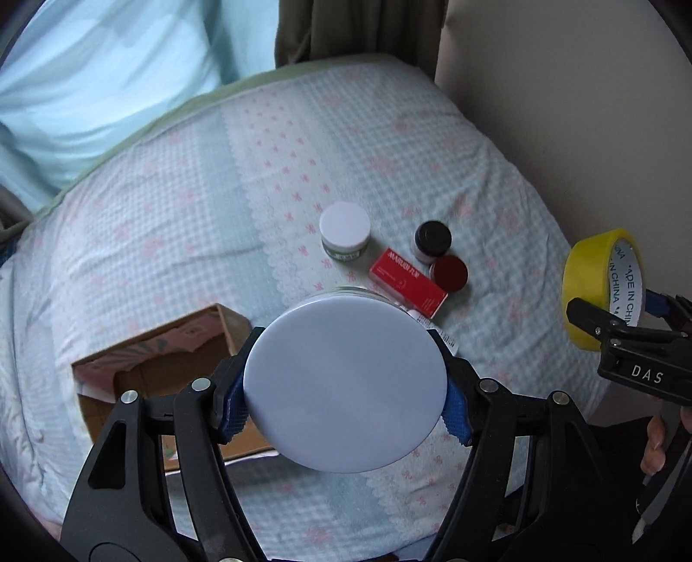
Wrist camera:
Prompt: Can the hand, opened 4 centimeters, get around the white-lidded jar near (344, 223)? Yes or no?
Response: No.

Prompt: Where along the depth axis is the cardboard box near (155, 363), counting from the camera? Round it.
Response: 32 centimeters.

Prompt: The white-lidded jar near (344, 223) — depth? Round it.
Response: 35 centimeters.

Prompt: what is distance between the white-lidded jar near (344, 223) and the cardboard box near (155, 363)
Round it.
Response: 37 centimeters.

